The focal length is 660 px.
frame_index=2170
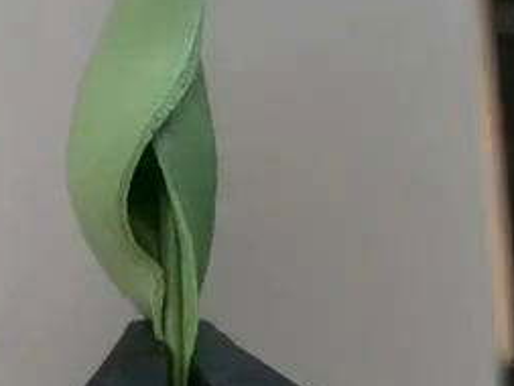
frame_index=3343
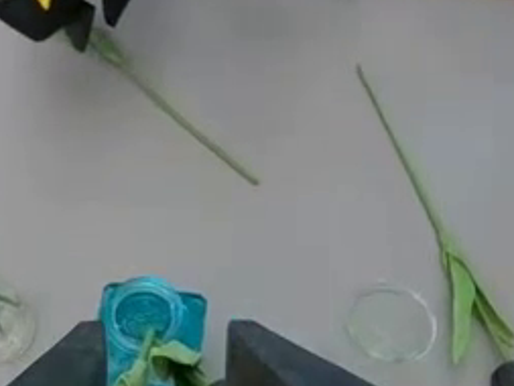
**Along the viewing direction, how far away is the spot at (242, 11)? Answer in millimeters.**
~665 millimetres

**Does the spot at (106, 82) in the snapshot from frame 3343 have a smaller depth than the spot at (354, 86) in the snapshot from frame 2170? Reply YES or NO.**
NO

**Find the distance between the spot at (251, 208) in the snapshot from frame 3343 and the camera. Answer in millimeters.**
~554 millimetres

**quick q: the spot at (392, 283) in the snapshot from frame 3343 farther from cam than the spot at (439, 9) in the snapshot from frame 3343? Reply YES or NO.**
NO

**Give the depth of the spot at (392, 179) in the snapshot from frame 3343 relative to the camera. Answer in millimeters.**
~578 millimetres

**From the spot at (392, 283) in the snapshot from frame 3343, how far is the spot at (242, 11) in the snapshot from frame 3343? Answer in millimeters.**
~303 millimetres

